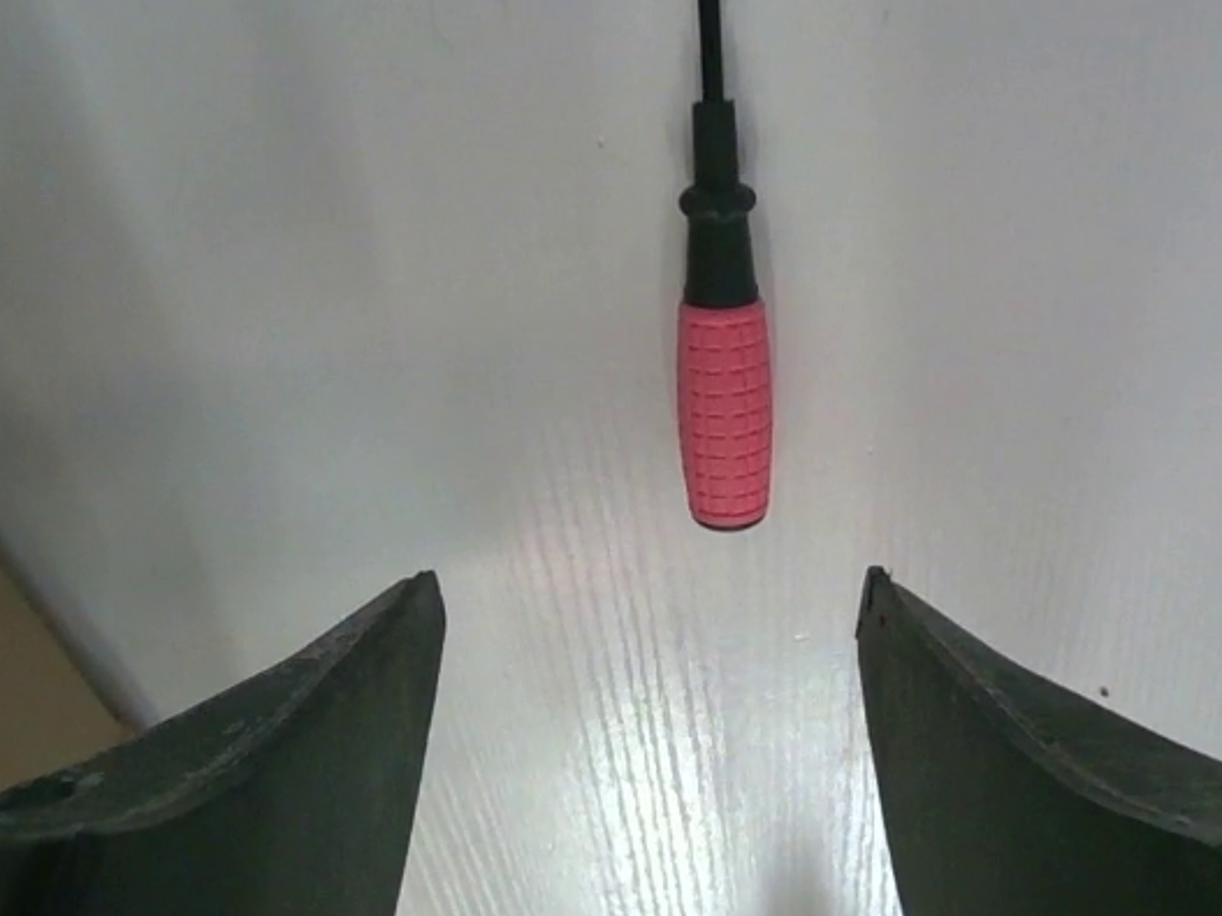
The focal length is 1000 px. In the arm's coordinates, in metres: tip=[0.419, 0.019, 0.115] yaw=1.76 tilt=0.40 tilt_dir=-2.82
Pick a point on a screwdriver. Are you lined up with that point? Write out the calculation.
Screwdriver: pixel (722, 318)
Going straight down, the gripper lands at: (673, 373)
Offset right in the picture ≈ 0.011 m
Offset up in the picture ≈ 0.014 m
Picture right, in the arm's axes = (cos(yaw), sin(yaw)) = (cos(1.76), sin(1.76)) = (-0.188, 0.982)
Picture up, in the arm's axes = (-sin(yaw), cos(yaw)) = (-0.982, -0.188)
Move = offset right * picture right + offset up * picture up = 0.011 * (-0.188, 0.982) + 0.014 * (-0.982, -0.188) = (-0.016, 0.008) m
Target = tip + move = (0.419, 0.019) + (-0.016, 0.008) = (0.403, 0.027) m
Length of the move = sqrt((-0.016)^2 + 0.008^2) = 0.018 m
Lined up (within 0.02 m)? 0.018 < 0.02, so yes
